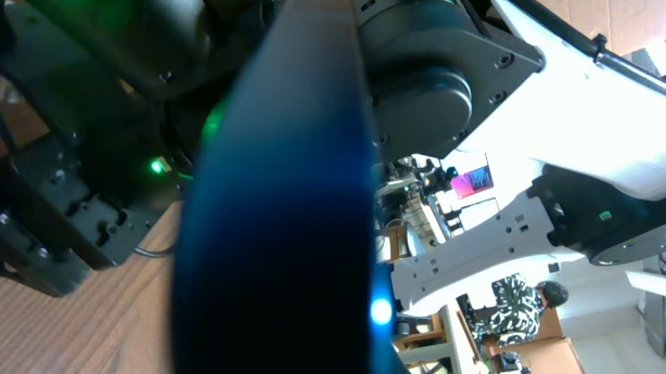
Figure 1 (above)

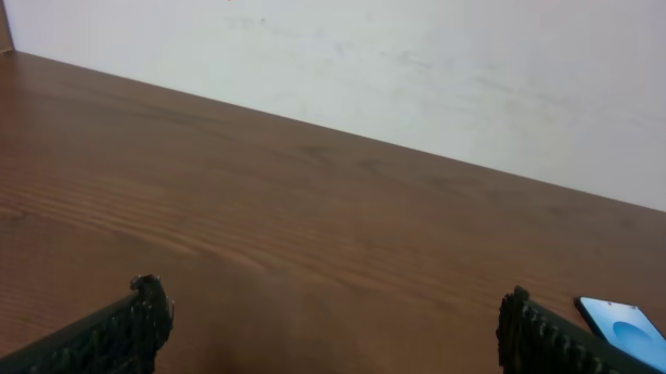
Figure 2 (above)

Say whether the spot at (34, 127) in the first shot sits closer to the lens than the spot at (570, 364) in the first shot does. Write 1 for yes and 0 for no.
1
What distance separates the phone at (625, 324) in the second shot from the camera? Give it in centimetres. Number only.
35.3
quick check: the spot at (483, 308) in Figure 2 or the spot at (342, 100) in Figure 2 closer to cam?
spot at (483, 308) in Figure 2
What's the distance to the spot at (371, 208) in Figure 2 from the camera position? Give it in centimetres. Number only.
43.6
